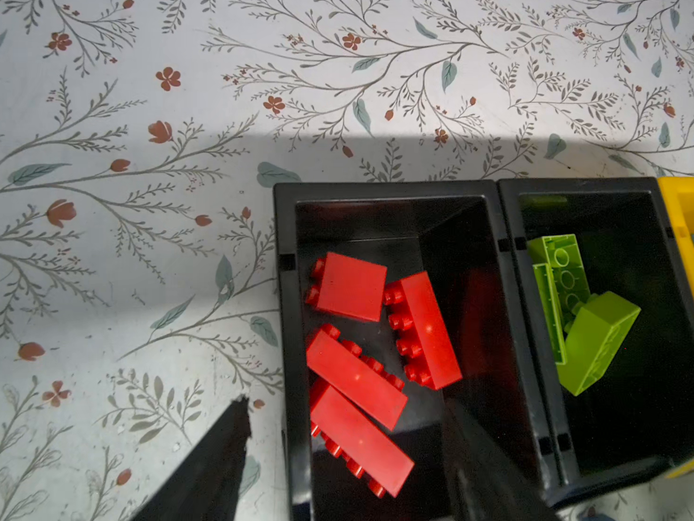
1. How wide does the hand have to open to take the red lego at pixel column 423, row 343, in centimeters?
It measures about 3.4 cm.
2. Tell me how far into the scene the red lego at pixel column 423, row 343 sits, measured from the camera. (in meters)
0.189 m or so.
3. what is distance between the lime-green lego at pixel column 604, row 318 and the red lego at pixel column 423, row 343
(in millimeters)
About 113 mm apart.
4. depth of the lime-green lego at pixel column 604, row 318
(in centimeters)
I'd say 19.3 cm.
